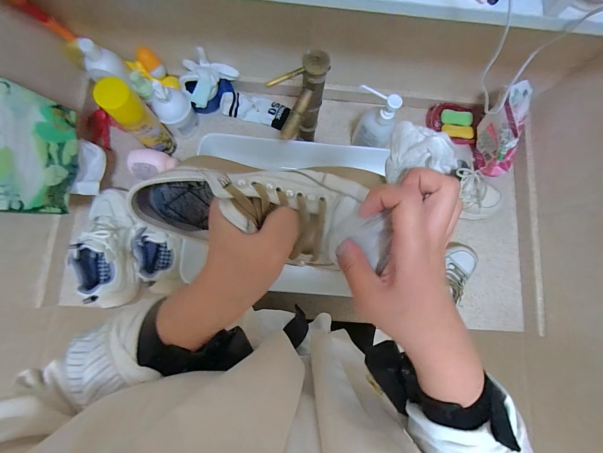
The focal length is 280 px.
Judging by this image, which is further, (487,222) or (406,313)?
(487,222)

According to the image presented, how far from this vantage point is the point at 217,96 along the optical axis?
69.3 centimetres

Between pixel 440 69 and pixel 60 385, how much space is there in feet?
2.821

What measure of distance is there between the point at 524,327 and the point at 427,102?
0.612 metres

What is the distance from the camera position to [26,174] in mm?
454

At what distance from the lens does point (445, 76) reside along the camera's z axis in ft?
2.228

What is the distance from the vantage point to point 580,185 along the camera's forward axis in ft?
1.918

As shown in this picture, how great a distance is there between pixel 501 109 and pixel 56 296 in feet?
3.486

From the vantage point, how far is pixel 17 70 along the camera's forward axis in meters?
0.515

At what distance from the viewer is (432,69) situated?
0.678 metres

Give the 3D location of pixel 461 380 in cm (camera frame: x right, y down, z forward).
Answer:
(12.0, 11.5, 20.9)

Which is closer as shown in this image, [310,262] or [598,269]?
[310,262]

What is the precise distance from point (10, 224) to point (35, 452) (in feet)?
1.869

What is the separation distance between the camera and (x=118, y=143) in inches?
28.23

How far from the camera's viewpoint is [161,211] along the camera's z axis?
27.3 cm

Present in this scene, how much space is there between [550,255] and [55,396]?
0.867m

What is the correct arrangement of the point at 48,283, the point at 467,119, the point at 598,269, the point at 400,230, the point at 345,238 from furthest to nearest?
the point at 467,119 → the point at 48,283 → the point at 598,269 → the point at 345,238 → the point at 400,230

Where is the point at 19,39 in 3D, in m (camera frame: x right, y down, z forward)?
(-0.502, -0.333, 0.496)

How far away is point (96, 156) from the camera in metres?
0.601

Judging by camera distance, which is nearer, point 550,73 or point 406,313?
point 406,313

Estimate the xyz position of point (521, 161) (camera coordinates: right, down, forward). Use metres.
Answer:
(0.564, -0.166, 0.715)

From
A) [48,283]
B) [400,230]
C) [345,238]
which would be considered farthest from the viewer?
[48,283]

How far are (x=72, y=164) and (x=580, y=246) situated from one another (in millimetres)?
1027
